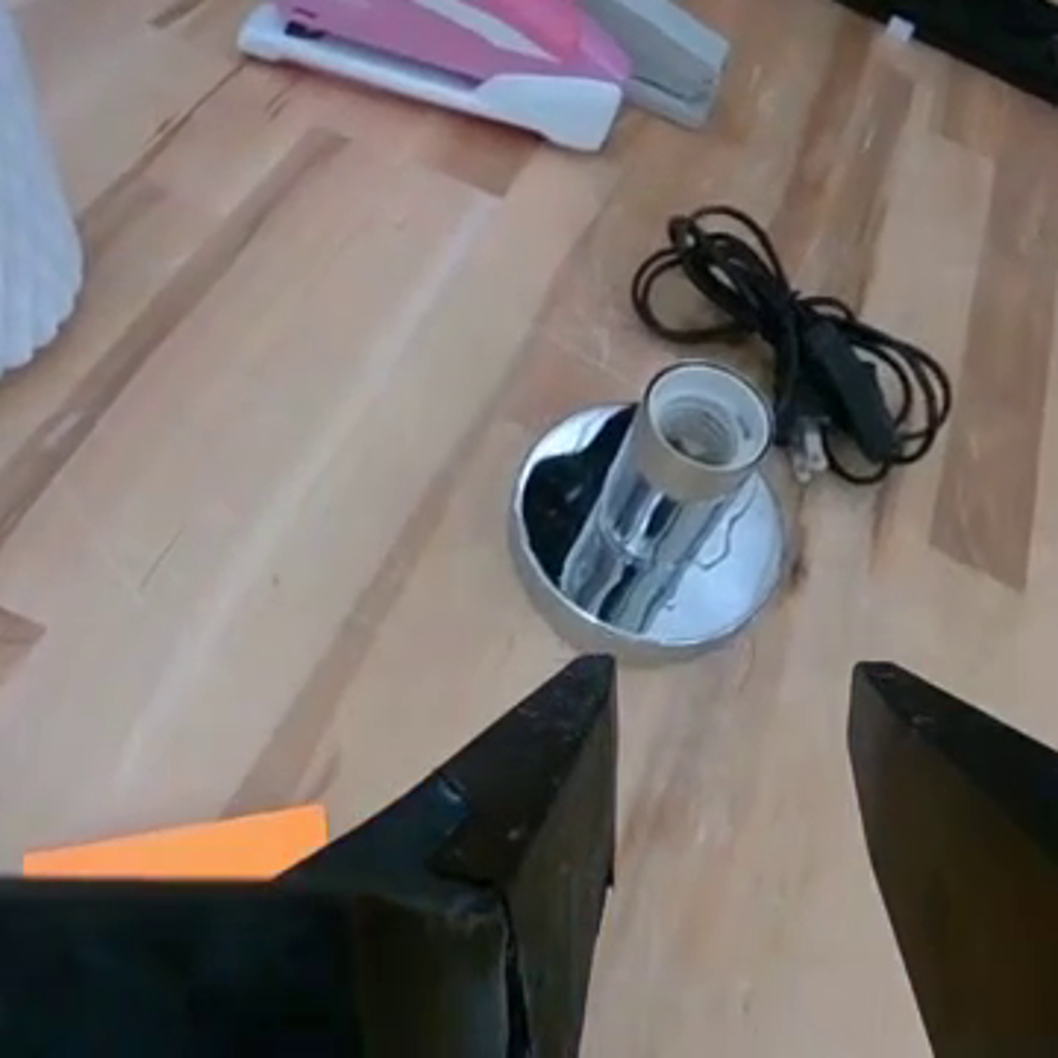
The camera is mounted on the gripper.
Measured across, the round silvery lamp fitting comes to 4 in.
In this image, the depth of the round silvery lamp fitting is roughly 12 in.
